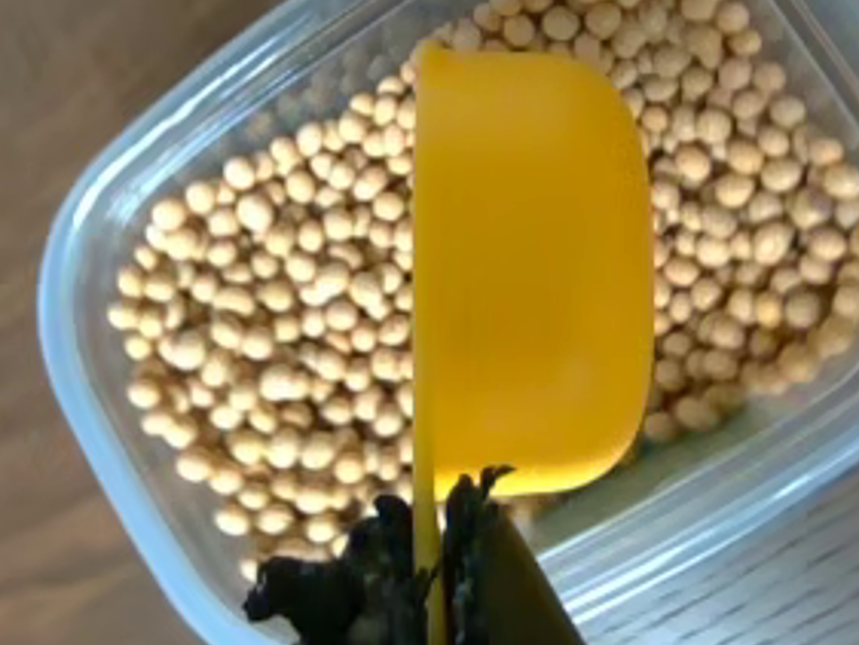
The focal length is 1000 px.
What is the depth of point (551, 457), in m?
0.116
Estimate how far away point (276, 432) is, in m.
0.199
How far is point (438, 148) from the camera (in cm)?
11.5
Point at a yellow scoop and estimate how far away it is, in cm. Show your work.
Position in the image: (533, 233)
Edge pixels: (531, 56), (531, 490)
Apparent span = 490 - 56 = 434 px
True span ~ 5.3 cm
Distance from the camera = focal length * true span / apparent span = 1000 * 5.3 / 434 = 12.2 cm
